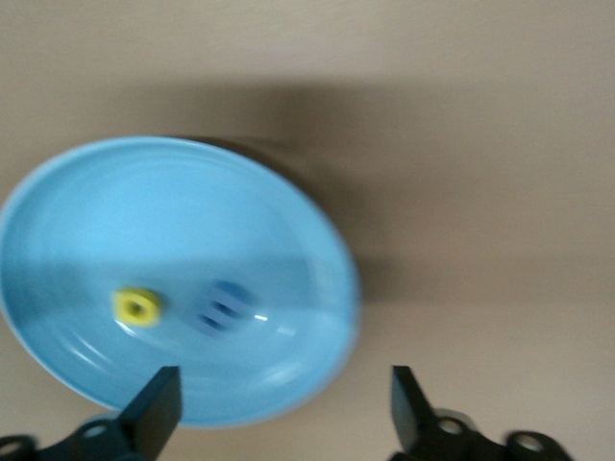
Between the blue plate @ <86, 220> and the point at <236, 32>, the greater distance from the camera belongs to the blue plate @ <86, 220>.
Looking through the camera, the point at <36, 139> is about 0.194m away.
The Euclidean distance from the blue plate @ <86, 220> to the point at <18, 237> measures 0.034m.
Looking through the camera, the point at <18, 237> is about 0.198m away.
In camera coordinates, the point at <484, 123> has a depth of 0.195m.
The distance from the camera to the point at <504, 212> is 0.219m.
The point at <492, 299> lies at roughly 0.246m from the camera.
